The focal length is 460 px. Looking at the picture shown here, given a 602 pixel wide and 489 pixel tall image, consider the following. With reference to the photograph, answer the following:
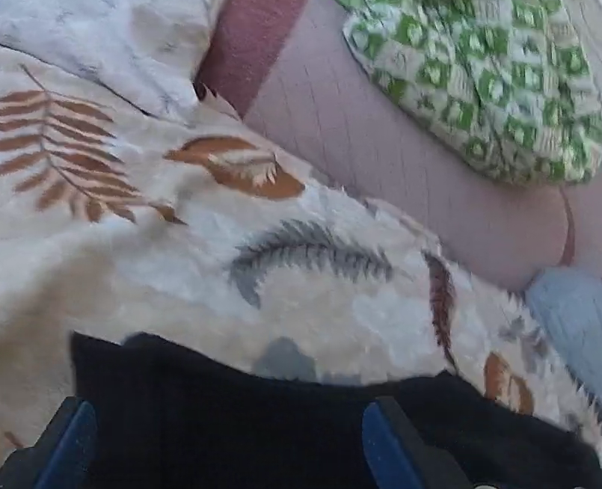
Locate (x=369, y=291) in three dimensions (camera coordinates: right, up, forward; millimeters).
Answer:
(62, -41, 407)

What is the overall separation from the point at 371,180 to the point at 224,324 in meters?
0.40

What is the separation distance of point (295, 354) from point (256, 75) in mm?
355

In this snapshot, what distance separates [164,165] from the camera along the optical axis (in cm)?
33.4

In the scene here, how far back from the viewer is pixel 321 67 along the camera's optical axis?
525 mm

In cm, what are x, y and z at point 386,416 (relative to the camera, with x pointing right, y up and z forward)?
(2.0, -3.8, 9.7)

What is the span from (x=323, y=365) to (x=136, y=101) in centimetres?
27.5

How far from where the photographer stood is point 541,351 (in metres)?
0.60

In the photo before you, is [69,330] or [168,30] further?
[168,30]

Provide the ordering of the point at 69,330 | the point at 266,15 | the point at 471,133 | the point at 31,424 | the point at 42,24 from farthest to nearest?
the point at 471,133 → the point at 266,15 → the point at 42,24 → the point at 69,330 → the point at 31,424

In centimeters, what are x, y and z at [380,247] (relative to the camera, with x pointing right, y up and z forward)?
(8.8, -0.2, 50.2)

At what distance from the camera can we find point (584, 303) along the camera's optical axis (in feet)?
2.16

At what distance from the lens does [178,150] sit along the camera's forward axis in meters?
0.36

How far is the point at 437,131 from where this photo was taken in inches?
22.52

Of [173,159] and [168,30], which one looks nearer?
[173,159]

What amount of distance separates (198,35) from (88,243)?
0.29 meters

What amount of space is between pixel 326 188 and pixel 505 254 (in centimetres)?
37.3

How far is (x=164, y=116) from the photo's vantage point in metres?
0.40

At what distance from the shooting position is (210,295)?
0.27 m

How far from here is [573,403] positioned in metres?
0.53

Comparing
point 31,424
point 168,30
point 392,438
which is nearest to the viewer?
point 392,438

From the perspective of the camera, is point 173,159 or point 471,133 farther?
point 471,133

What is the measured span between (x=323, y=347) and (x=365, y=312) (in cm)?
8.0
